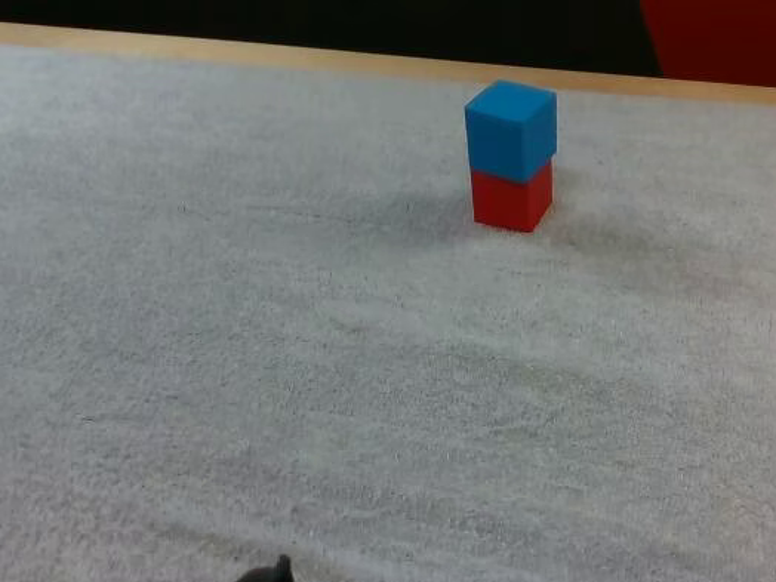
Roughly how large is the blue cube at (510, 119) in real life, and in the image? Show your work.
Actual size ≈ 5.8 cm
Opposite edges: (510, 83), (510, 179)
Apparent size = 179 - 83 = 96 px
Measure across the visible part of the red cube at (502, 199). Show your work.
Actual size ≈ 5.0 cm
Opposite edges: (473, 203), (551, 195)
Apparent size = √((551 - 473)² + (203 - 195)²) = 78 px
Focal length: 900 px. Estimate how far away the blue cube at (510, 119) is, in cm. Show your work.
Distance from the camera = focal length × actual size / apparent size = 900 × 5.8 / 96 = 54.4 cm
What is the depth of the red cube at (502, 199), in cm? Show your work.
Distance from the camera = focal length × actual size / apparent size = 900 × 5.0 / 78 = 57.7 cm
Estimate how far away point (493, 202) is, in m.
0.558
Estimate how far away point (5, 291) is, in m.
0.557
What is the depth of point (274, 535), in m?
0.407
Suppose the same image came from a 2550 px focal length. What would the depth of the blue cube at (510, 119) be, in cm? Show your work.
Distance from the camera = focal length × actual size / apparent size = 2550 × 5.8 / 96 = 154.1 cm
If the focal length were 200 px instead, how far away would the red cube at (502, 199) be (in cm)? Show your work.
Distance from the camera = focal length × actual size / apparent size = 200 × 5.0 / 78 = 12.8 cm
